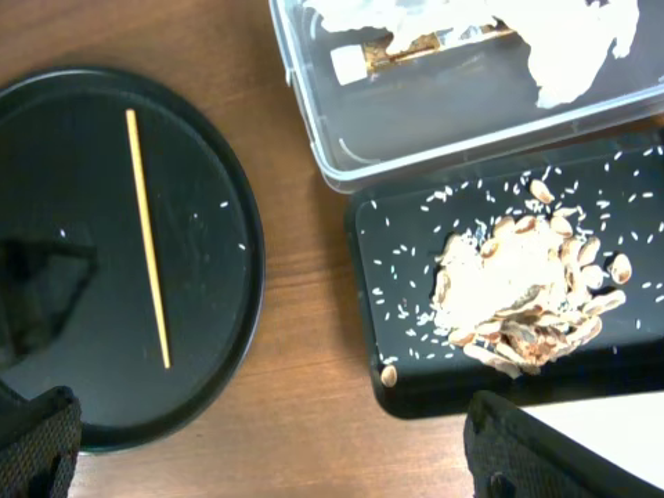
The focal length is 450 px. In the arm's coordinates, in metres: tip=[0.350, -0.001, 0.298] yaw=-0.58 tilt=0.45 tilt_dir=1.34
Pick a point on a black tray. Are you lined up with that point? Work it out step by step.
Black tray: at (653, 354)
Where the gripper would land: (329, 285)
Offset right in the image ≈ 0.254 m
Offset up in the image ≈ -0.051 m
Image right, in the arm's axes = (cos(yaw), sin(yaw)) = (cos(-0.58), sin(-0.58)) = (0.836, -0.548)
Image up, in the arm's axes = (-sin(yaw), cos(yaw)) = (0.548, 0.836)
Move = offset right * image right + offset up * image up = 0.254 * (0.836, -0.548) + (-0.051) * (0.548, 0.836) = (0.184, -0.182) m
New position = tip + move = (0.350, -0.001) + (0.184, -0.182) = (0.534, -0.183) m
Distance to move = sqrt(0.184^2 + (-0.182)^2) = 0.259 m
Lined up (within 0.02 m)? 0.259 >= 0.02, so no
